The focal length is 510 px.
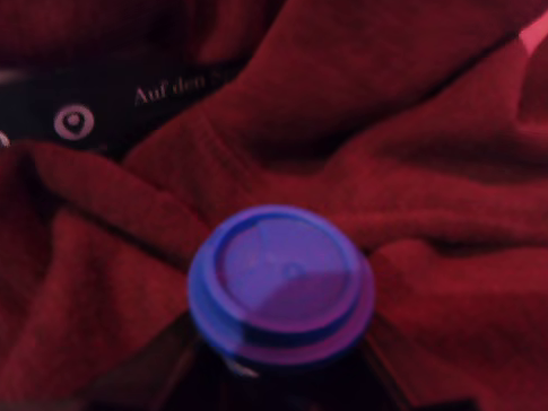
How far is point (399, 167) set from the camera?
6.98 inches

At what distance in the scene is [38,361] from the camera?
12.2 cm

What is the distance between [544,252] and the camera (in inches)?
6.26

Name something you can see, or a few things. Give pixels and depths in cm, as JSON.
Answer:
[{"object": "black printed card", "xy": [60, 122], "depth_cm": 16.1}, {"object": "dark blue coffee capsule", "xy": [279, 286], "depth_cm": 9.0}, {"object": "table", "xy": [432, 197], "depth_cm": 16.9}]

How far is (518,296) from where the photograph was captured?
0.494 feet

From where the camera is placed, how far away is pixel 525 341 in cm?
14.1

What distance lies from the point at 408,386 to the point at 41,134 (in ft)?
0.438

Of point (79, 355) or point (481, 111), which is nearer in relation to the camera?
point (79, 355)

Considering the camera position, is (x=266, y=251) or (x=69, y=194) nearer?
(x=266, y=251)

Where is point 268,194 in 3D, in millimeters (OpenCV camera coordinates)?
(-2, -4, 169)

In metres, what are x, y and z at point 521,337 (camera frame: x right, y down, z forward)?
(0.067, 0.035, 0.142)

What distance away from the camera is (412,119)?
0.178 meters

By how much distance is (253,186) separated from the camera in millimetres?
168

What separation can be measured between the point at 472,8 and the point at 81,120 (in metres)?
0.135

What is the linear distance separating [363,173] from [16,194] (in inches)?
4.34

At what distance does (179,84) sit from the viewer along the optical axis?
17.5 centimetres

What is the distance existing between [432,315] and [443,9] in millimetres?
99

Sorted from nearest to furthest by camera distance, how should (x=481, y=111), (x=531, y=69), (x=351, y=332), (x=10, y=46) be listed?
(x=351, y=332) → (x=10, y=46) → (x=481, y=111) → (x=531, y=69)
